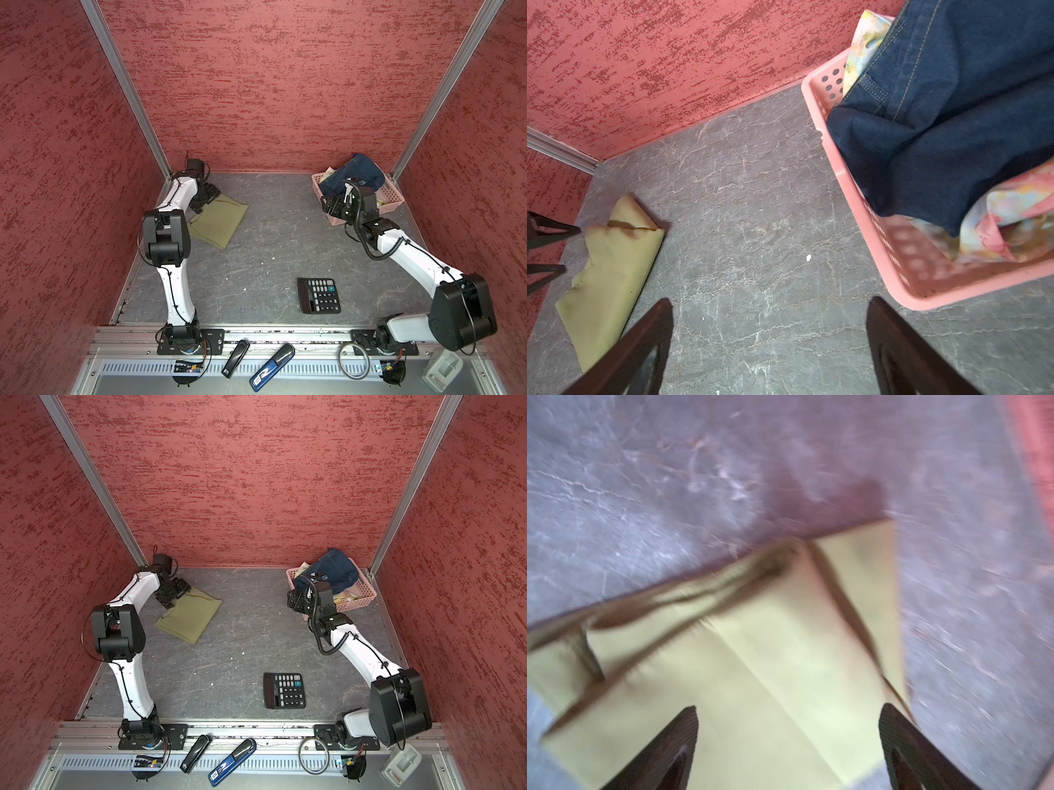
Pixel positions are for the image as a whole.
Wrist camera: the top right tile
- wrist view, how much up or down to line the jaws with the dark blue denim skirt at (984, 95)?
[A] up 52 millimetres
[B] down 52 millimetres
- A
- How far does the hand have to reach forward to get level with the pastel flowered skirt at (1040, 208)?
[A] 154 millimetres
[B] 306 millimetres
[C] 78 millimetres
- C
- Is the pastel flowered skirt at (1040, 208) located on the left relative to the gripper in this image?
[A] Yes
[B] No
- B
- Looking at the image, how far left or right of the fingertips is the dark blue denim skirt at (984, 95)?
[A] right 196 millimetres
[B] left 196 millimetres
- A
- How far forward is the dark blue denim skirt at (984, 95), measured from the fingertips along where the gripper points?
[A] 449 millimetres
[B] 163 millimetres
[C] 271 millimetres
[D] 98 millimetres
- B
